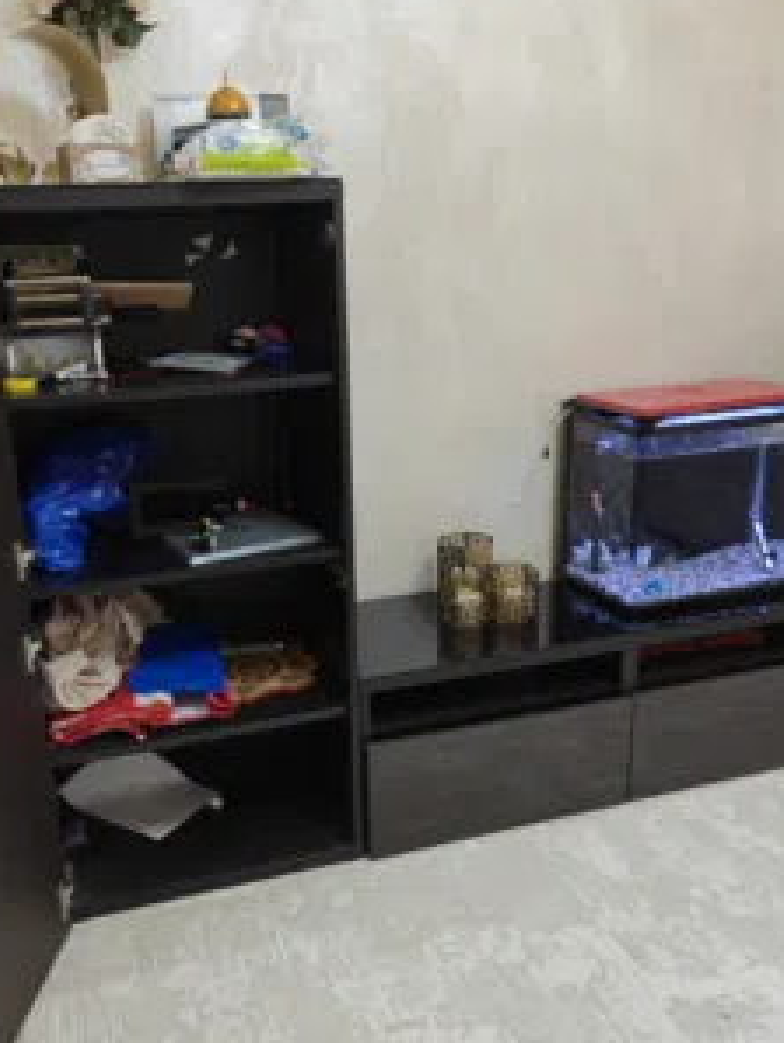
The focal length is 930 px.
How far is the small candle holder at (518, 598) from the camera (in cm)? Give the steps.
Opposite edges: (513, 560), (513, 628)
True span ≈ 14.9 cm
Apparent span = 628 - 560 = 68 px
Distance from the camera = focal length · true span / apparent span = 930 · 14.9 / 68 = 203.8 cm
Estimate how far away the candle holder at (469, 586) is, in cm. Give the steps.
Opposite edges: (466, 531), (465, 630)
True span ≈ 22.0 cm
Apparent span = √((466 - 465)² + (630 - 531)²) = 99 px
Distance from the camera = focal length · true span / apparent span = 930 · 22.0 / 99 = 206.7 cm
